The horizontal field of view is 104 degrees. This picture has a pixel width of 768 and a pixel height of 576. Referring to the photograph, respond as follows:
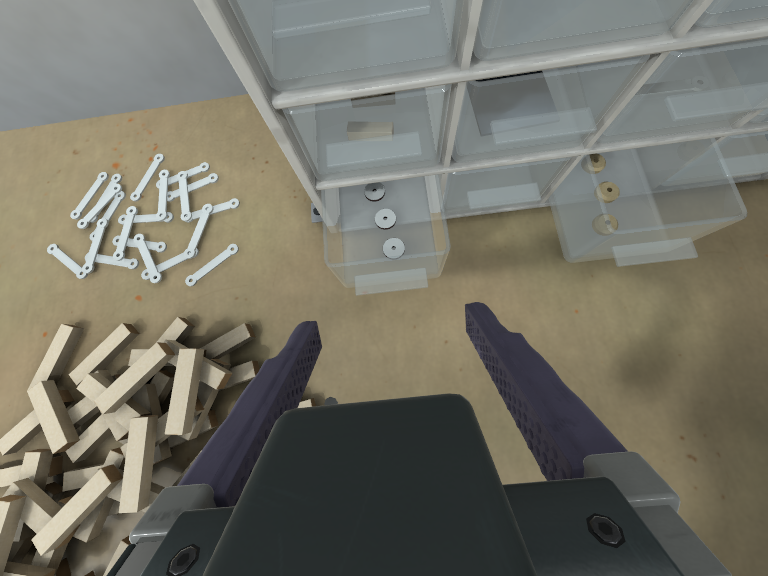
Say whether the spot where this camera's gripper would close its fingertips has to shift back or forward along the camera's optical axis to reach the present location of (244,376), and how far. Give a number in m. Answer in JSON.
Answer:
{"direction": "forward", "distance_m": 0.090}

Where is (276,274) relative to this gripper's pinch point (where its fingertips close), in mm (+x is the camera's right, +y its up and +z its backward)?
(-107, 34, -122)

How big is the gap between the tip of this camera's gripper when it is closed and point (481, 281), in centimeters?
13.6

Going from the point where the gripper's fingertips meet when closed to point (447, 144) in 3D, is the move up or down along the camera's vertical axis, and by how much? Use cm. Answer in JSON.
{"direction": "up", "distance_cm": 11.2}

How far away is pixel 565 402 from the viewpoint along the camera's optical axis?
85 millimetres

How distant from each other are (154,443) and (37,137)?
0.40 meters

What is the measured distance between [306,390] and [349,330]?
0.06 m

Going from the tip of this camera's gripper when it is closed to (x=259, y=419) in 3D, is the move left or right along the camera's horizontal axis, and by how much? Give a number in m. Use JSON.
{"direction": "left", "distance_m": 0.044}

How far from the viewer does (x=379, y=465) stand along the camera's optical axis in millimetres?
37

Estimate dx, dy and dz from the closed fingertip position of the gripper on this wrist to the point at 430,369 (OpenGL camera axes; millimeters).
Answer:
(35, -48, -89)

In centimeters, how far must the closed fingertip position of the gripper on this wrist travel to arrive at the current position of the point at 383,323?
10.3

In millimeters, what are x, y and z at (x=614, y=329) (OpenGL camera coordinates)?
(192, -35, -253)

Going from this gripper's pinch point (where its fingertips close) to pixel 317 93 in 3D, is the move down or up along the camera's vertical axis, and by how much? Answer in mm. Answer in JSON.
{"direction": "up", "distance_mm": 116}

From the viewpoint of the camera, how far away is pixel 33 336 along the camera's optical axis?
293 mm

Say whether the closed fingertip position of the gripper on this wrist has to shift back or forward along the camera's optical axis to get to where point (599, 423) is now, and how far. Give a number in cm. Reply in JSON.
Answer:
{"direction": "back", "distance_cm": 9.0}

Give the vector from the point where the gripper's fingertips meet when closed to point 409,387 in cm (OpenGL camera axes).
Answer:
(1.7, -6.3, -8.7)

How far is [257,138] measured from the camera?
33.0 centimetres

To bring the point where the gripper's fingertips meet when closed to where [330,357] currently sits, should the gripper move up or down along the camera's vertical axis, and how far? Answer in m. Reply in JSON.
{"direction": "down", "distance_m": 0.040}

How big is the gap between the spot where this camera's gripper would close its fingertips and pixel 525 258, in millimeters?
170

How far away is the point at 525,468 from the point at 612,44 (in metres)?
0.27
